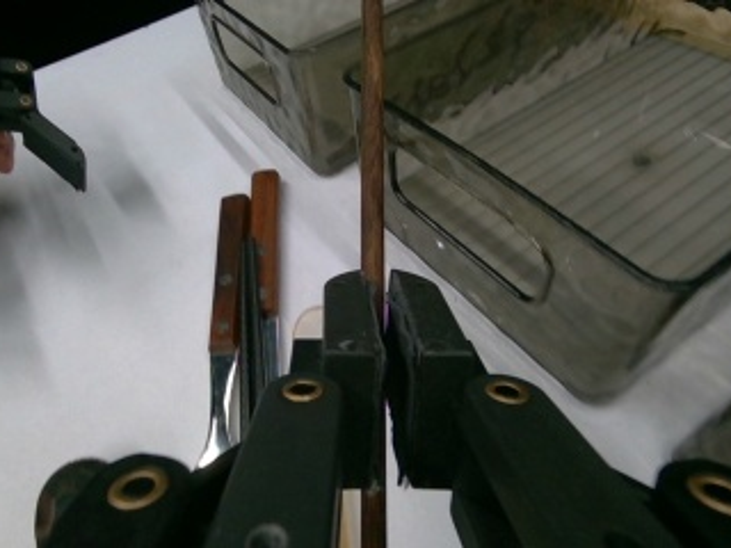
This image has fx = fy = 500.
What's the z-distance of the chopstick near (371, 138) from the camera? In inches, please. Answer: Maybe 4.7in.
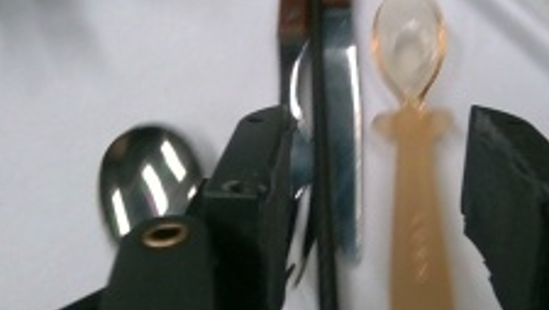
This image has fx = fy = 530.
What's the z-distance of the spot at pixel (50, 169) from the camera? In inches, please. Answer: Maybe 8.3in.
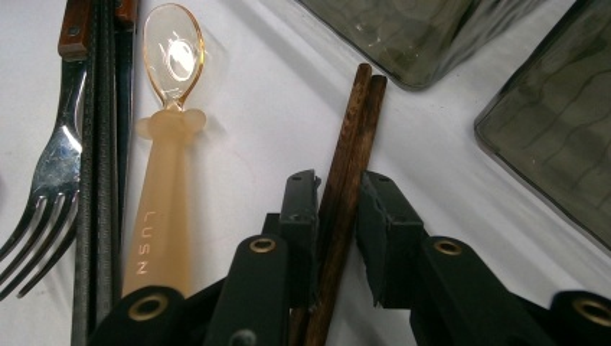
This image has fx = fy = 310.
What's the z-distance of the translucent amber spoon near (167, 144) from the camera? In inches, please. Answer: Maybe 4.5in.
